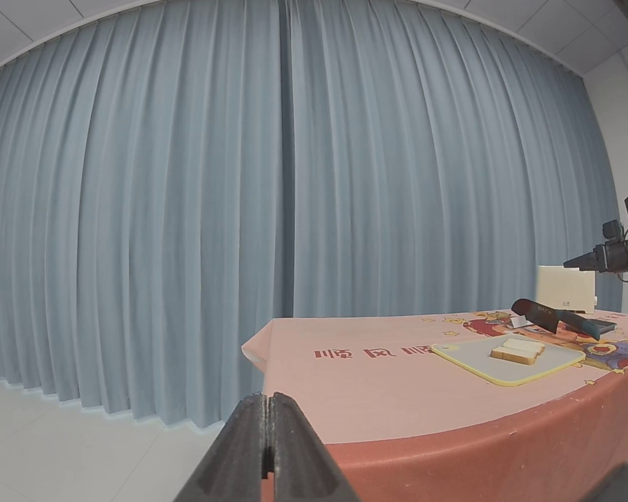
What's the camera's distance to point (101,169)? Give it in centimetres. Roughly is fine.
about 111 centimetres
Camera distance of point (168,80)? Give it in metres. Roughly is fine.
about 1.21 metres
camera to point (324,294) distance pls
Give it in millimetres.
about 1263 millimetres
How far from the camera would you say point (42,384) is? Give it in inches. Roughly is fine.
about 37 inches
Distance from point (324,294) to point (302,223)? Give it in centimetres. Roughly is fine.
about 36 centimetres
